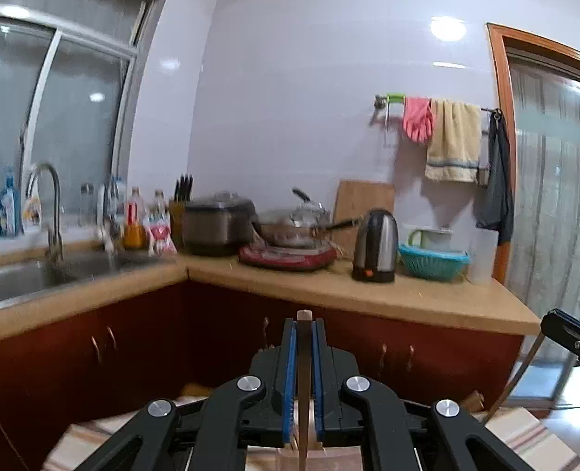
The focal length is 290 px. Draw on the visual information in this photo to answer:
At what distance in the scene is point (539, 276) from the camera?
115.8 centimetres

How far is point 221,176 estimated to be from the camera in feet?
5.212

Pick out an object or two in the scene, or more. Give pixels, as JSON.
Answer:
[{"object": "upright wooden chopstick", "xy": [302, 422]}, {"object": "slanting chopstick", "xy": [516, 378]}, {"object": "striped tablecloth", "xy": [537, 441]}, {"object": "glass sliding door", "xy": [556, 218]}]

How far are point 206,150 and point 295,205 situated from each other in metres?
0.674

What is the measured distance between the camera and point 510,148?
0.954m

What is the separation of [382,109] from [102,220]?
139.0cm

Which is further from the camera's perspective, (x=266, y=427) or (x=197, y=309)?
(x=197, y=309)

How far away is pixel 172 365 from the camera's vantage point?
0.895m

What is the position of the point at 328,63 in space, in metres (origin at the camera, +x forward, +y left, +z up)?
(1.296, -0.186, 0.904)

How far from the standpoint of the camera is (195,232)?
109.3 cm

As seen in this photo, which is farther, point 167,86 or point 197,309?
point 167,86

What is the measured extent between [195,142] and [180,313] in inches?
44.63

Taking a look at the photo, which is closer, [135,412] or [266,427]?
[266,427]

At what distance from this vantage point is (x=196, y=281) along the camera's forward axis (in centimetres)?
96.2

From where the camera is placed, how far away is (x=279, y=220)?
1.019 meters

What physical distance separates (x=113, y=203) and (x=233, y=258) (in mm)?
631

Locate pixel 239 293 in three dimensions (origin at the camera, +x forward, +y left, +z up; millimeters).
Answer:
(891, 163, -182)

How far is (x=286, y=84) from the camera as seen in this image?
139.6 cm
